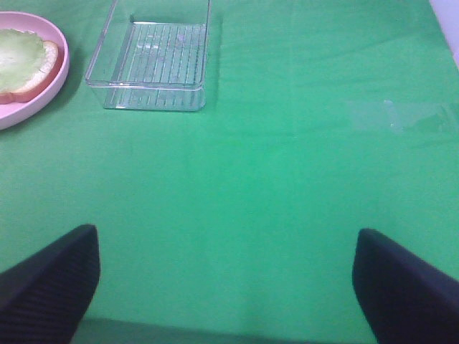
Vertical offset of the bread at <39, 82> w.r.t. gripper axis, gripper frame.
Up: 0.6 centimetres
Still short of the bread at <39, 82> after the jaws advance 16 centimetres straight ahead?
Yes
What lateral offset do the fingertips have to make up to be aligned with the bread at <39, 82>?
Left: 21.7 centimetres
